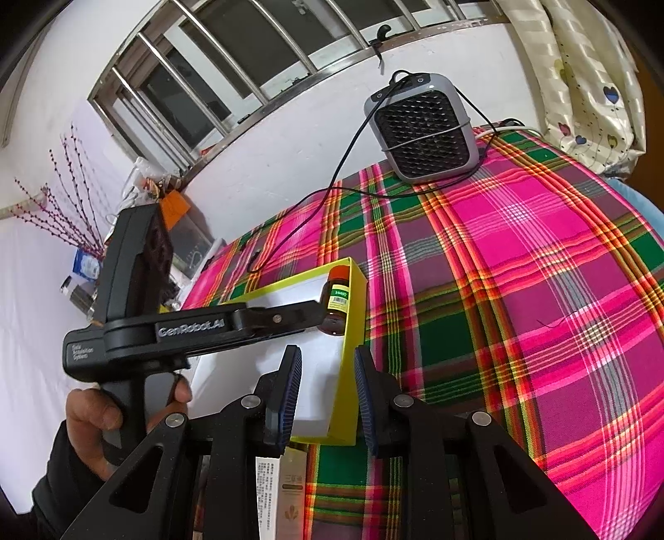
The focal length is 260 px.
**Question:** which of the plaid cloth and the grey heater does the camera see from farther away
Reply in plain English.
**Answer:** The grey heater is more distant.

**Question:** Which sits further from the lens, the yellow box or the brown bottle? Reply in plain English.
**Answer:** That would be the brown bottle.

**Question:** Determine the physical width of the brown bottle. No need to be exact. Reply in plain English.
**Answer:** Somewhere near 2cm.

**Question:** Can you measure the plaid cloth at (x=517, y=297) to the brown bottle at (x=335, y=298)? No need to be exact. Reply in plain English.
**Answer:** Roughly 14cm in a straight line.

**Question:** Guess the length of the brown bottle. No need to be exact. Reply in plain English.
**Answer:** around 6cm

